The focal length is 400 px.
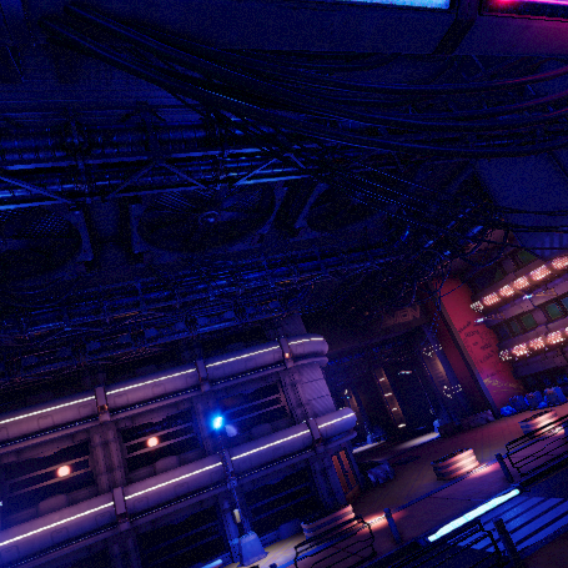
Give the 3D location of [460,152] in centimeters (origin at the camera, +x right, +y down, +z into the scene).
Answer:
(181, -136, 421)

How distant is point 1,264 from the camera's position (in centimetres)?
1224

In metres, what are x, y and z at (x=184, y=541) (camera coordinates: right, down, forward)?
(-4.66, 11.92, 18.34)

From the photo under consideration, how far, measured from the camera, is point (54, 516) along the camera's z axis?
16347mm

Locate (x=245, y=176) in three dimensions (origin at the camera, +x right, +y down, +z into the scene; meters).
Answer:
(-0.81, -2.19, 8.14)

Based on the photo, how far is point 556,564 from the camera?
9.18 meters

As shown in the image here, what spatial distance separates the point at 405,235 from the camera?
64.3 ft

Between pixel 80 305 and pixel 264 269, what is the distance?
23.6 feet

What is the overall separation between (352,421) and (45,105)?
20.8 m

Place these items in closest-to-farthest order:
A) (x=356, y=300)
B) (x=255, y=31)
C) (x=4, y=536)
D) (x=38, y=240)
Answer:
(x=255, y=31)
(x=38, y=240)
(x=4, y=536)
(x=356, y=300)

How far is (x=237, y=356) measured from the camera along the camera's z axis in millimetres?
21574

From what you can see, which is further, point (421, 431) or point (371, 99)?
point (421, 431)

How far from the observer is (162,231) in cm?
1331

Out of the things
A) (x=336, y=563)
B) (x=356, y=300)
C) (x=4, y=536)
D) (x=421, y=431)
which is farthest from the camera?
(x=421, y=431)

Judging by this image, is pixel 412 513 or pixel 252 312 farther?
pixel 252 312

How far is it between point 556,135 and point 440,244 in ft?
37.6

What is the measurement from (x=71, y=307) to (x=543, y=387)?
35.7 meters

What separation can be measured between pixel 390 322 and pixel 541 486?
21.5m

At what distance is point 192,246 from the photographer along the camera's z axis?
14.6 meters

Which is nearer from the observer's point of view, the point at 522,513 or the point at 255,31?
the point at 255,31

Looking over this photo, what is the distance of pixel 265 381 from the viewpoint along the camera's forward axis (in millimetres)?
22589

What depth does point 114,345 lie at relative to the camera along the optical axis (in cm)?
1781

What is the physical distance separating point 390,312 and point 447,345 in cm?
574
